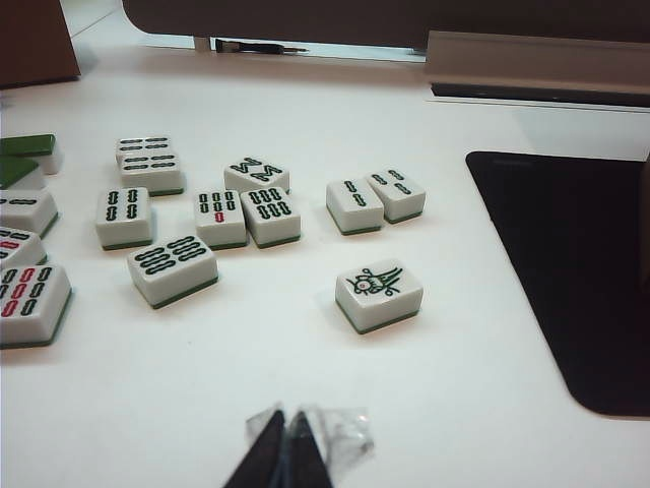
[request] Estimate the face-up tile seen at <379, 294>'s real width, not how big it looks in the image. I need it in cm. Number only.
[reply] 4.9
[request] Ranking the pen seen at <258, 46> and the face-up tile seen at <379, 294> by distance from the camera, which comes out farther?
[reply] pen
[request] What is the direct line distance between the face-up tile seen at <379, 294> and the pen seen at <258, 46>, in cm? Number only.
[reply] 55.3
